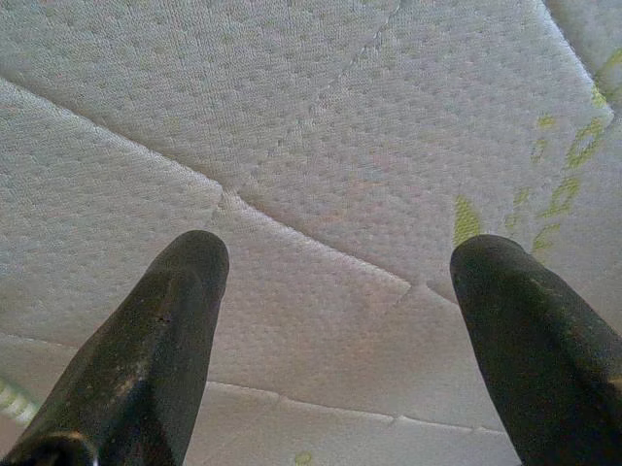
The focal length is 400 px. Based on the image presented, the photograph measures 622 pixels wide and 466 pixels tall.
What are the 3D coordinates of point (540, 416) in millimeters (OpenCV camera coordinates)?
(39, 31, 66)

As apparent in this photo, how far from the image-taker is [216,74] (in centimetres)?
11.0

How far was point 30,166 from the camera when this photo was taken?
11.5cm

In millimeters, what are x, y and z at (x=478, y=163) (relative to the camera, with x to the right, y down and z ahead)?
(64, -27, 152)

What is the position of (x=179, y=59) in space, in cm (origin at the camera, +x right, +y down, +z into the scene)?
(-3.6, -4.7, 10.5)

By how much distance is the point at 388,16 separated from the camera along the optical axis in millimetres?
111

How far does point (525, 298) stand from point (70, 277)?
146mm

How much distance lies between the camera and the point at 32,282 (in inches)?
5.55

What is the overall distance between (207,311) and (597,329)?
70 mm

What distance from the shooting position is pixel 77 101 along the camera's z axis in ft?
0.349

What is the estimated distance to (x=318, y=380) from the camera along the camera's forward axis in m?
0.228

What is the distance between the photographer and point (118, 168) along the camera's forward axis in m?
0.120

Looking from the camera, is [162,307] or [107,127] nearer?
[162,307]

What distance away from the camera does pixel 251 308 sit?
0.175m

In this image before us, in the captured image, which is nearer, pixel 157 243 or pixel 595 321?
pixel 595 321

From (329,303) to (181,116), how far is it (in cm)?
10.7

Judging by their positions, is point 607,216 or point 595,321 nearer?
point 595,321

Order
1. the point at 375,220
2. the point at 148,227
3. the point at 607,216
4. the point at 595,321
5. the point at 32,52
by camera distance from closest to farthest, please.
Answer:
1. the point at 595,321
2. the point at 32,52
3. the point at 148,227
4. the point at 375,220
5. the point at 607,216

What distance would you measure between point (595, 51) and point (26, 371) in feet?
0.837

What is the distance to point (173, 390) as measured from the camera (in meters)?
0.066

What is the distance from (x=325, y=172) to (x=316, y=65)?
0.036m

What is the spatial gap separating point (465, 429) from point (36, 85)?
0.383 m

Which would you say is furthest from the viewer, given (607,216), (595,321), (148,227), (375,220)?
(607,216)
